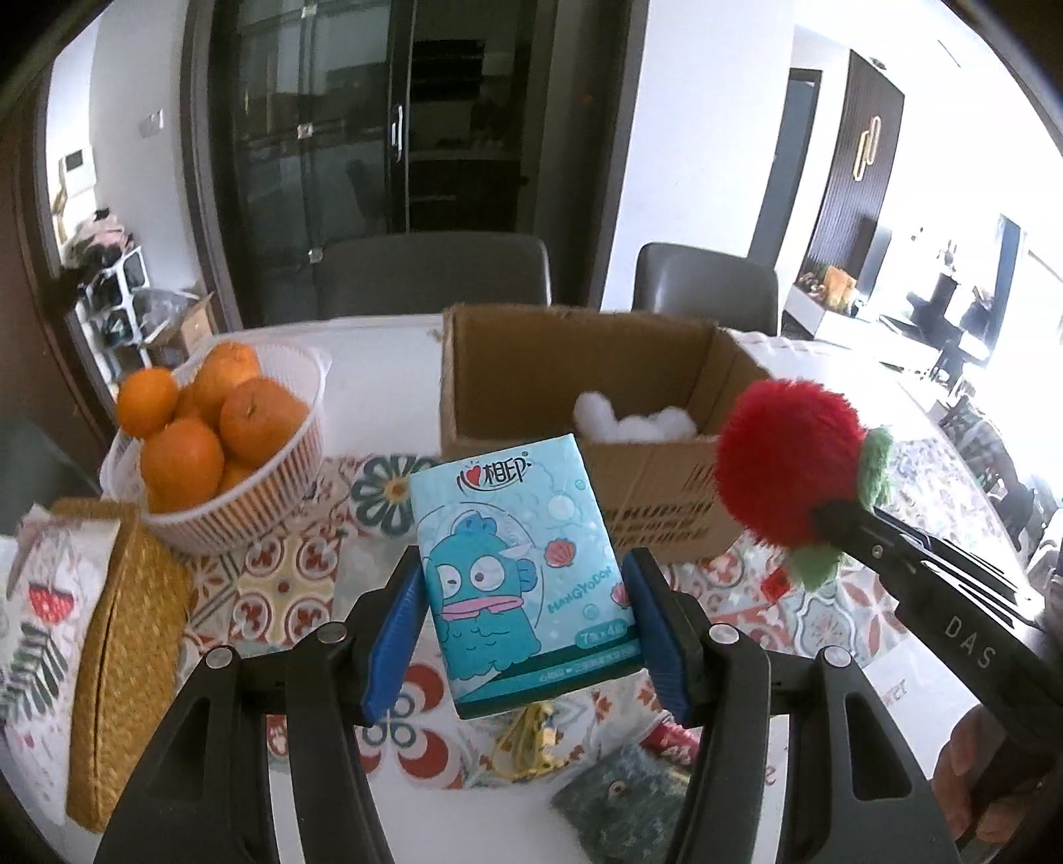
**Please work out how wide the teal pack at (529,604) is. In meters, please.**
Approx. 0.049 m.

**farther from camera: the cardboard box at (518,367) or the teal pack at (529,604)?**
The cardboard box.

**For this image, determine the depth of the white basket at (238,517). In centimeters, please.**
Approx. 26.5 cm.

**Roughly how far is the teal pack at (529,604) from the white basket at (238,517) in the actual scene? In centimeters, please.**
Approx. 28.6 cm.

